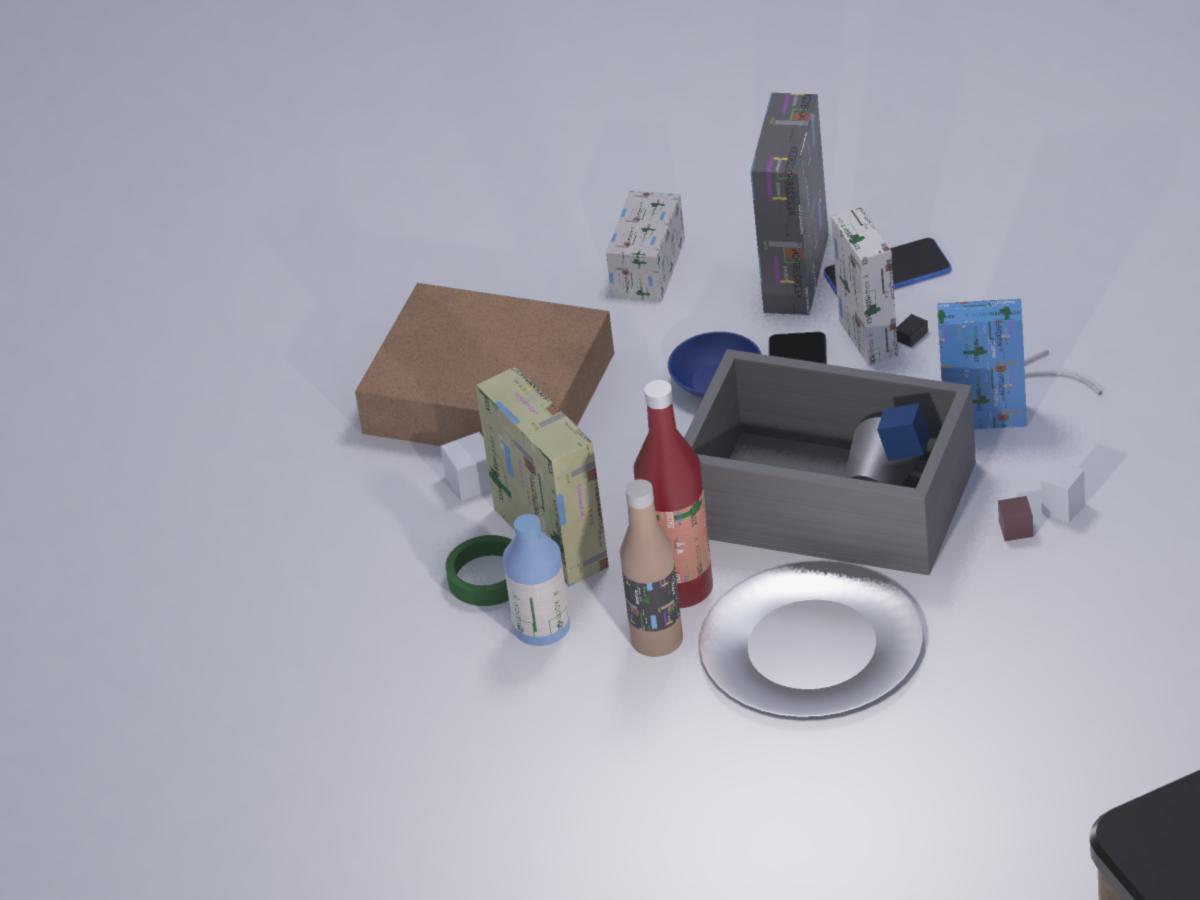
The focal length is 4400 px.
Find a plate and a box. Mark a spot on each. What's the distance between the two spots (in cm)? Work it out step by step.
Plate: pixel (811, 638), depth: about 499.5 cm
Box: pixel (986, 358), depth: about 516.7 cm
Difference in the image plane: about 38.6 cm
Depth difference = 516.7 - 499.5 = 17.2 cm
Total distance = sqrt(difference in the image plane^2 + depth difference^2) = sqrt(38.6^2 + 17.2^2) = 42.3 cm
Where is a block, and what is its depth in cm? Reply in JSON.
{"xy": [1015, 518], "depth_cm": 506.9}
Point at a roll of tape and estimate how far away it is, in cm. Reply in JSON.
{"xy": [468, 555], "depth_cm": 514.6}
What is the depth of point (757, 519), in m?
5.092
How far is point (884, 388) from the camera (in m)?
5.148
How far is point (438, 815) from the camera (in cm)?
484.7
